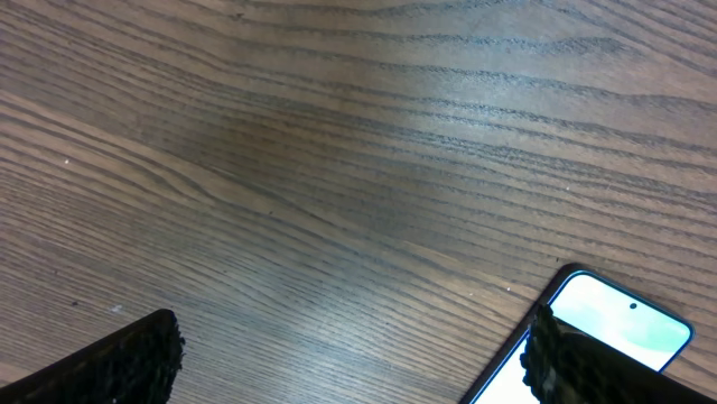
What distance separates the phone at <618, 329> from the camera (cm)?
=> 18.4 cm
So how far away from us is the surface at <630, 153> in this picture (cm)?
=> 16.7 cm
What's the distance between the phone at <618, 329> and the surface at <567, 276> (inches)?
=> 1.6 in
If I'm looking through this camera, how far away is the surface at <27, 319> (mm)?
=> 207 mm
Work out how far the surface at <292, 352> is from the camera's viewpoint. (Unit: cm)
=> 20.7 cm
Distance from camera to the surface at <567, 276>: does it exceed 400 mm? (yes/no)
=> no
